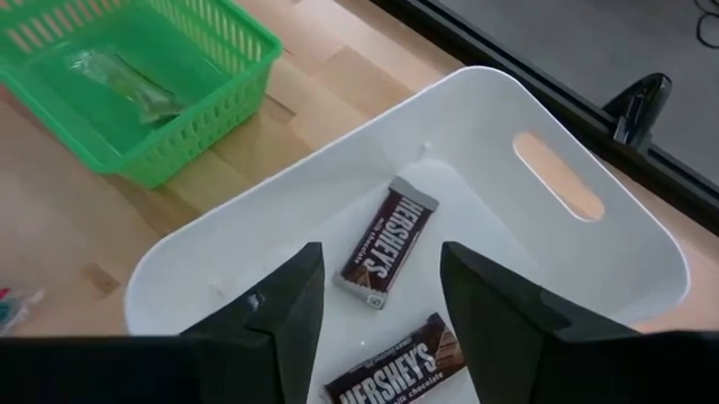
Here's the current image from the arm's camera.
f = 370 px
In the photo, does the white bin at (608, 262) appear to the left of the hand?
no

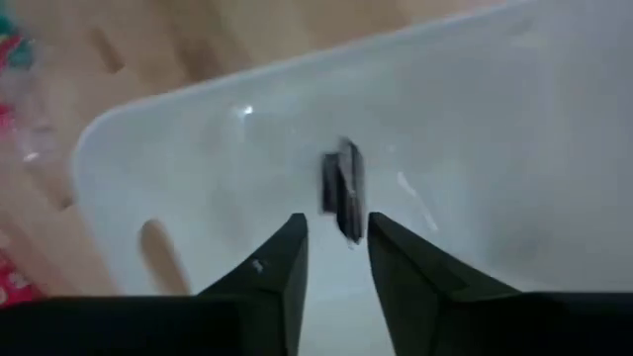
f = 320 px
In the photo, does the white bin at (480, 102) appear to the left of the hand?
no

